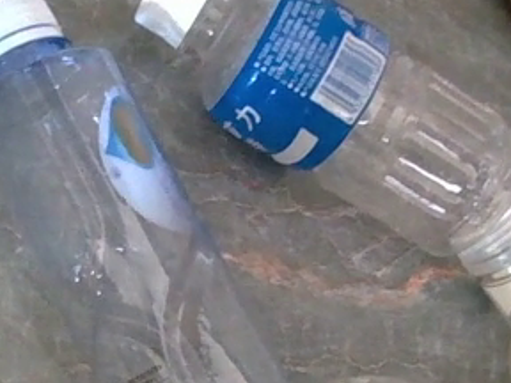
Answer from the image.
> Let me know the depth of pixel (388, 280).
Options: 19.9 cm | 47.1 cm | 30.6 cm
30.6 cm
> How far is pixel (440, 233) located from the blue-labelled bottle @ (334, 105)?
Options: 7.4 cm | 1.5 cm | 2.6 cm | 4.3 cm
7.4 cm
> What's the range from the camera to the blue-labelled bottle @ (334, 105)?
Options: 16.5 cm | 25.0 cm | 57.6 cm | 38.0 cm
25.0 cm
